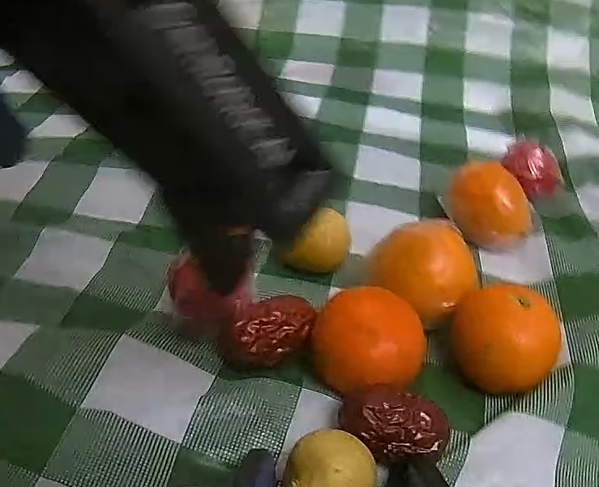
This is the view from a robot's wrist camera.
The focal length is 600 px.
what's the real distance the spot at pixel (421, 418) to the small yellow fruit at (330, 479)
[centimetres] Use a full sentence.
Measured point to point, the spot at pixel (421, 418) and the small yellow fruit at (330, 479) are 3.5 cm apart.
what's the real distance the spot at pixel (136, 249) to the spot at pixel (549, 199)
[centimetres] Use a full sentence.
Measured point to point, the spot at pixel (136, 249) and the spot at pixel (549, 199) are 20.2 cm apart.
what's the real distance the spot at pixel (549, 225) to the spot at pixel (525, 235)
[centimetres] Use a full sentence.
Measured point to point, the spot at pixel (549, 225) and the spot at pixel (525, 235) are 2.6 cm apart.
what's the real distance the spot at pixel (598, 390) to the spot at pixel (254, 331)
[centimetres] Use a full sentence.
Measured point to point, the spot at pixel (598, 390) and the spot at pixel (254, 331) are 11.8 cm apart.
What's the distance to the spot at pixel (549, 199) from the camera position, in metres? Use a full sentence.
The range from the camera to the spot at pixel (549, 199) is 0.292 m.
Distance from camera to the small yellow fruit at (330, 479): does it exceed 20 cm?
no
